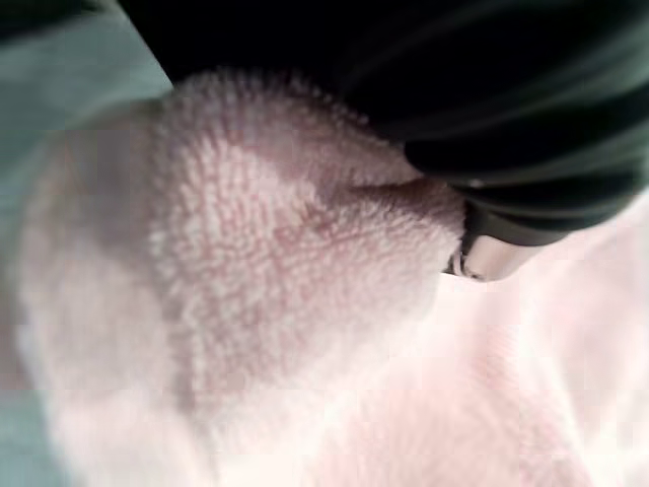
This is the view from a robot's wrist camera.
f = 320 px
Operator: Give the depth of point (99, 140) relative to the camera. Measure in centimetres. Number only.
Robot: 8.7
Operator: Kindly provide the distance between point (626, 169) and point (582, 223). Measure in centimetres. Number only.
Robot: 1.8
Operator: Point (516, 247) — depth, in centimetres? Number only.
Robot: 8.1
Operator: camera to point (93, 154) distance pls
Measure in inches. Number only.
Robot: 3.6
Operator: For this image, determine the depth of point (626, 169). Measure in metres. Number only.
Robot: 0.061
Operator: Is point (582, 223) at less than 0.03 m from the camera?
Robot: No.
